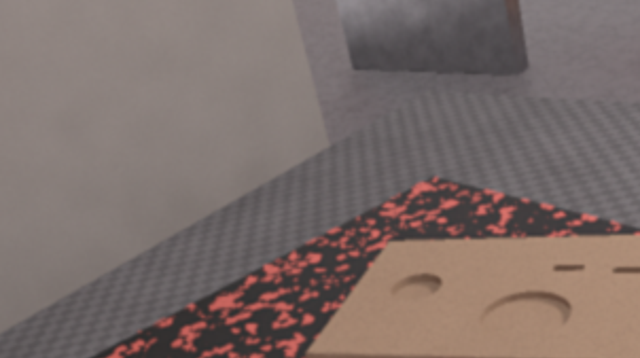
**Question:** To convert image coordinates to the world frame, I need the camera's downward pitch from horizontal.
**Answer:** ~20 degrees

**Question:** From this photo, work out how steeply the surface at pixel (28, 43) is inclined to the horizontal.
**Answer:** ~90 degrees

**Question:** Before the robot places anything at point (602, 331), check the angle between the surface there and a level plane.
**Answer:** ~0 degrees

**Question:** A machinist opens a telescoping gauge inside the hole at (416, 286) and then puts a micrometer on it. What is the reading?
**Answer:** ~22 millimeters

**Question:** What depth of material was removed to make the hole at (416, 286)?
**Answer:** ~4 millimeters

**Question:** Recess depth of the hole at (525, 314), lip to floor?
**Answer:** ~3 millimeters

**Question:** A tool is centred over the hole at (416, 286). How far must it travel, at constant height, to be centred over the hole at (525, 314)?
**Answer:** ~57 millimeters

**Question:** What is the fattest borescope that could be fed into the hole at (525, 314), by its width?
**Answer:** ~36 millimeters

